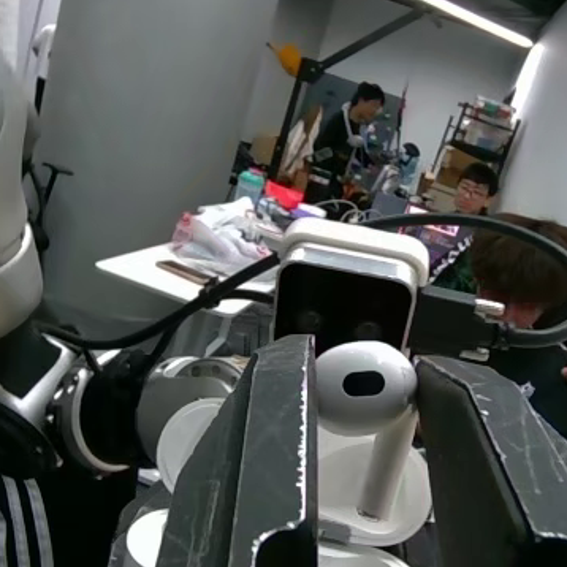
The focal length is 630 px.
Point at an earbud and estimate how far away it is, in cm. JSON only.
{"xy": [366, 382], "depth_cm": 10.3}
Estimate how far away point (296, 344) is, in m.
0.093
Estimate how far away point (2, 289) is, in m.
0.284
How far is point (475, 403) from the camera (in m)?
0.077
